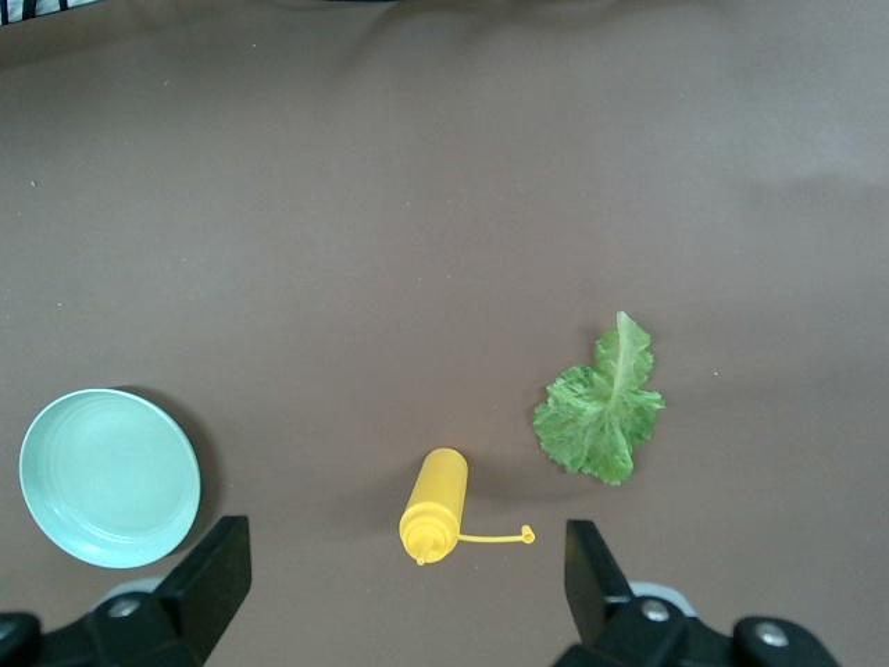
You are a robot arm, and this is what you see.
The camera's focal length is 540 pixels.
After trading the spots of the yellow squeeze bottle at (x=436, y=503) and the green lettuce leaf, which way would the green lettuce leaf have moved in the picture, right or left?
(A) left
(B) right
(A)
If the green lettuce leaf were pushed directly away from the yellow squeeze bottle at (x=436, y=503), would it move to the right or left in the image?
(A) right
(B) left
(A)
